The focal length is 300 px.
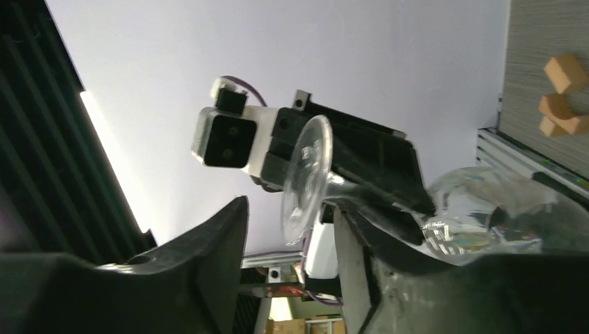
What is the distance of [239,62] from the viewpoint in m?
0.68

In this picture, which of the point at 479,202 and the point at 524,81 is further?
the point at 524,81

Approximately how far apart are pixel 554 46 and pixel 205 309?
1.958 ft

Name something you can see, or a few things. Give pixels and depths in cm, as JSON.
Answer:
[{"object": "bowl", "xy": [479, 208], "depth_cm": 16.3}]

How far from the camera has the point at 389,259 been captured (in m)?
0.07

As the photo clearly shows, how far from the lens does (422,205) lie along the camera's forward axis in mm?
146

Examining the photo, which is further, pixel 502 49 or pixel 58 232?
pixel 58 232

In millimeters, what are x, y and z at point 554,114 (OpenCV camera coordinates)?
(374, -78, 430)

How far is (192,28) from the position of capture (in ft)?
2.15

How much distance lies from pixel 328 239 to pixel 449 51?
495mm

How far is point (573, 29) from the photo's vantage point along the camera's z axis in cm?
41.2

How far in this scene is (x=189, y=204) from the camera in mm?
853

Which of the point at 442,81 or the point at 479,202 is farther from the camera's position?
the point at 442,81

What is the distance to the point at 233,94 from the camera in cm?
22.9

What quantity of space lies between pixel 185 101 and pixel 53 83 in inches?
70.04

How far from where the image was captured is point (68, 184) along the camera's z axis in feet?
6.20

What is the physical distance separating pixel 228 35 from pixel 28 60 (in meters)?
1.88

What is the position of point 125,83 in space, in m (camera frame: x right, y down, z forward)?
(-0.410, -0.204, 0.715)
